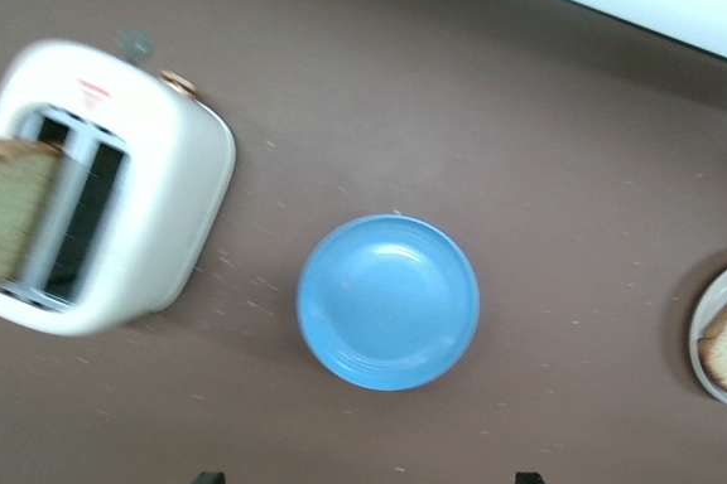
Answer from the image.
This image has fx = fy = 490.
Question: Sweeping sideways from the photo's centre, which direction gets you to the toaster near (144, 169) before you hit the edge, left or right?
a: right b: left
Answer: b

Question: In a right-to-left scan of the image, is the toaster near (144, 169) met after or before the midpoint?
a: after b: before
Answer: a

